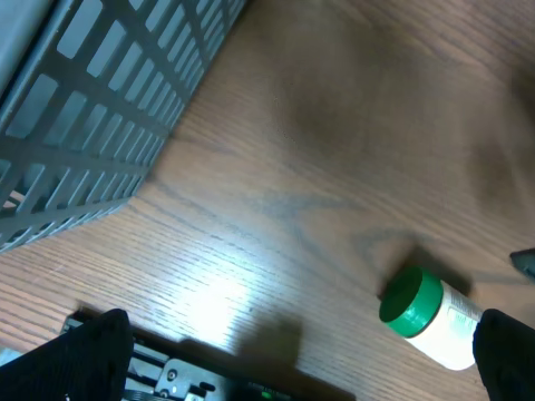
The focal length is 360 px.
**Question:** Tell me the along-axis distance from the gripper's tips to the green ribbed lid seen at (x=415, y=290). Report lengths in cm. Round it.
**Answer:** 18 centimeters

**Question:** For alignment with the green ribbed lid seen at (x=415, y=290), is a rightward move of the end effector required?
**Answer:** Yes

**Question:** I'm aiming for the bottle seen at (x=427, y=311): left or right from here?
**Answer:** Right

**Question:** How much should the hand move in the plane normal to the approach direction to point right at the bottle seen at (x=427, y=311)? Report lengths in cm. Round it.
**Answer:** Right 11 centimeters, down 15 centimeters

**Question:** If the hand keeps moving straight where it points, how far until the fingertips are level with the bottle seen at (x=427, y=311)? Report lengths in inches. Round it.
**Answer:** 7 inches

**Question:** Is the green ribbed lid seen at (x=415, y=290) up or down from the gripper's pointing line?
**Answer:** Down

